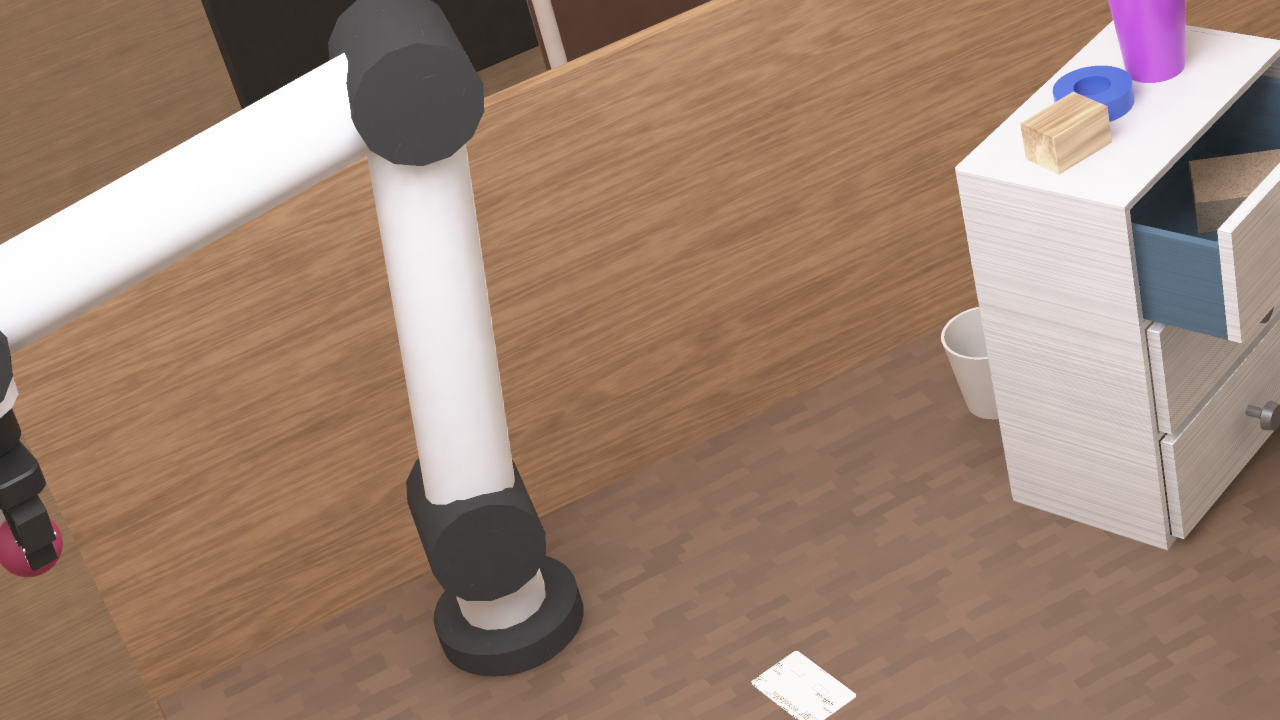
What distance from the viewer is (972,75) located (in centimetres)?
261.3

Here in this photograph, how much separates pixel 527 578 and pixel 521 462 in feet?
1.728

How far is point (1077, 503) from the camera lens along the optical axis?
2.097 m

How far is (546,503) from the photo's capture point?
263.6 cm

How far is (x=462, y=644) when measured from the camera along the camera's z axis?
211.5 centimetres

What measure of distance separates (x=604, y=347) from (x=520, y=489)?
519 mm

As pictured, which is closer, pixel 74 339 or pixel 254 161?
pixel 254 161

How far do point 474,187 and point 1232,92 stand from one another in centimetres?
81.7

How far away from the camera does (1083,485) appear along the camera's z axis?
207.7cm

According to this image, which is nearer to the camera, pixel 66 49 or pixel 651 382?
pixel 651 382

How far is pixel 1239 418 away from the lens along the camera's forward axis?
207.5 centimetres

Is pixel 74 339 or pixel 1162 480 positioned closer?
pixel 1162 480

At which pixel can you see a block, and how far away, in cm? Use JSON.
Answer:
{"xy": [1066, 133], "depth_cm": 189.2}

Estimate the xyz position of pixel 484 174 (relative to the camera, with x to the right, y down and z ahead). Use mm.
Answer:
(-162, -194, 2404)

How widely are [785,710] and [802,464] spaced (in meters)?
0.339

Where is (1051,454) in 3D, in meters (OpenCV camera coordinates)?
(0.372, 0.085, 2.081)

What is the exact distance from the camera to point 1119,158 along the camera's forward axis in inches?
75.00

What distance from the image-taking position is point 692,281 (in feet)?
8.462
